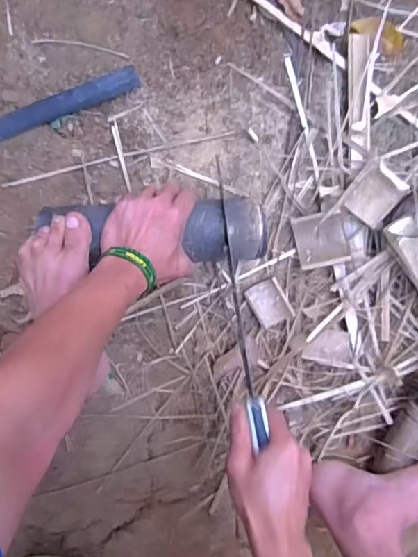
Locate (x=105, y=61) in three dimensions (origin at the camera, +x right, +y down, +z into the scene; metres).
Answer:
(-0.131, -0.271, 0.572)

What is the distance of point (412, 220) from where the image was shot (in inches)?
23.49

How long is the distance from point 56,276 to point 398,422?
0.49 metres

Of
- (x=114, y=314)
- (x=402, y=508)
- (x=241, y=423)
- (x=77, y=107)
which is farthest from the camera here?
(x=402, y=508)

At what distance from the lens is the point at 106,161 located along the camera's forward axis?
0.60 m

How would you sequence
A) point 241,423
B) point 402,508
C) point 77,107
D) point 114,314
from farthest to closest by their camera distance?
1. point 402,508
2. point 77,107
3. point 241,423
4. point 114,314

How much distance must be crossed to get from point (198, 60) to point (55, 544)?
680mm

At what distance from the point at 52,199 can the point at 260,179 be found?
273 mm

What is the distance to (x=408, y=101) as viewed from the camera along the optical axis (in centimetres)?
61.9

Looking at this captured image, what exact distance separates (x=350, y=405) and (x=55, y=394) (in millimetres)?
470

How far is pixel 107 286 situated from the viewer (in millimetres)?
444

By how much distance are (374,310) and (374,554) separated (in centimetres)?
28.7

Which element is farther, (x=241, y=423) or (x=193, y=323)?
(x=193, y=323)

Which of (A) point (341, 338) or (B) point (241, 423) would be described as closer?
(B) point (241, 423)

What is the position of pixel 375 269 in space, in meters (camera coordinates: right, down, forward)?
(0.216, -0.015, 0.651)

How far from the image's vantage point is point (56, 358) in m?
0.35

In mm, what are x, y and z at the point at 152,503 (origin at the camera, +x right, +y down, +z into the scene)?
(-83, 318, 697)

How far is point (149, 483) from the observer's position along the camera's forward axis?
690mm

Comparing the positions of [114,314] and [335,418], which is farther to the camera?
[335,418]

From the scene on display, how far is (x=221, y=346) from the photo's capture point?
668mm

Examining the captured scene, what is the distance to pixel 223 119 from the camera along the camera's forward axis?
0.61m

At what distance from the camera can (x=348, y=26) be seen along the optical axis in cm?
59.8

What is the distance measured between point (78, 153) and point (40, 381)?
349 mm
